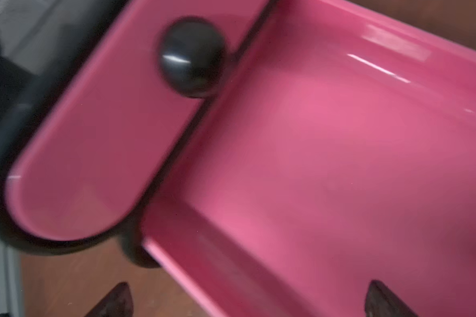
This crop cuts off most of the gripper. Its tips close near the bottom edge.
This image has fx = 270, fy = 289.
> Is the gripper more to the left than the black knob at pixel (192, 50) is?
No.
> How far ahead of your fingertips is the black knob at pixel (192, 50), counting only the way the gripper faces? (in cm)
4.7
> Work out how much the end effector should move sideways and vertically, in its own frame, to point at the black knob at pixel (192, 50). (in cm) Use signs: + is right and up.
[-2.3, 7.1]
